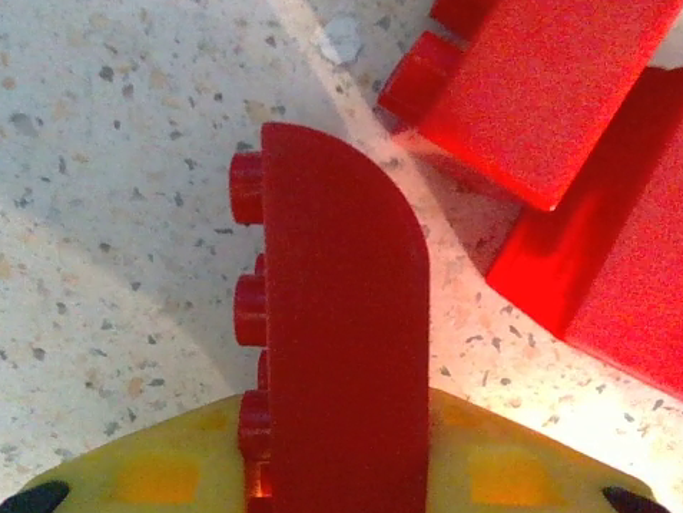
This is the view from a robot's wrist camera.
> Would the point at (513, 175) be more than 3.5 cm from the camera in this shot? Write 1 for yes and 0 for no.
1
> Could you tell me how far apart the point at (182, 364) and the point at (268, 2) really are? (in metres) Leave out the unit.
0.065
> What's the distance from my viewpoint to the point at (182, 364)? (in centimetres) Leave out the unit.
10.1
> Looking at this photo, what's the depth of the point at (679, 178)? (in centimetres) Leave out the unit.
6.7
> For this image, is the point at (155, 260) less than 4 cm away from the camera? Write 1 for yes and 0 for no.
0
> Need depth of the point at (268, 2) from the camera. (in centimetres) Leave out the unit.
9.1
